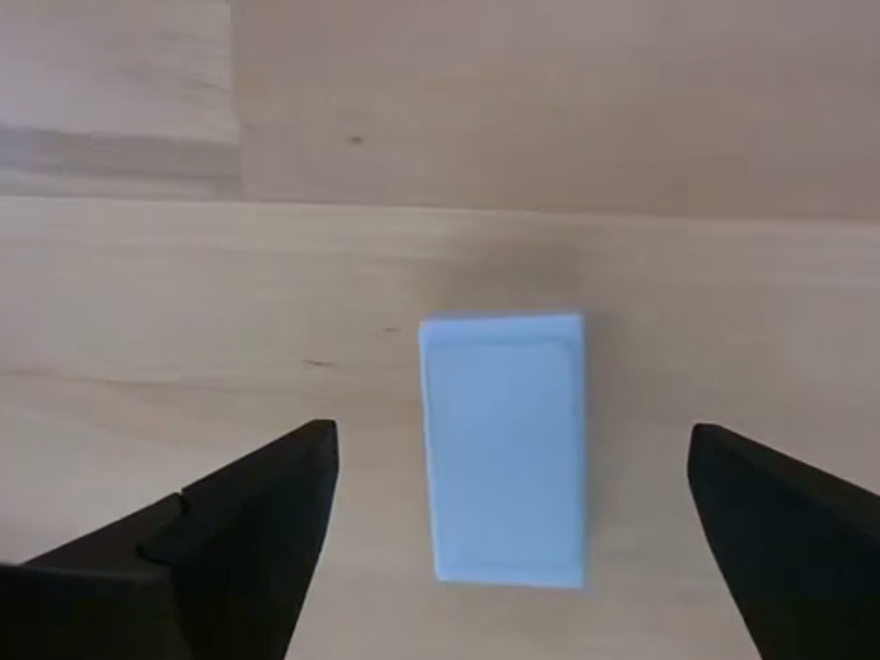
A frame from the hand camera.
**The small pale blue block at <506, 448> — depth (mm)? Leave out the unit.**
135

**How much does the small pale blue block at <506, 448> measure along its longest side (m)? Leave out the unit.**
0.063

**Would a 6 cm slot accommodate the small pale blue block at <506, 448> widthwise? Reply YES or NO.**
YES.

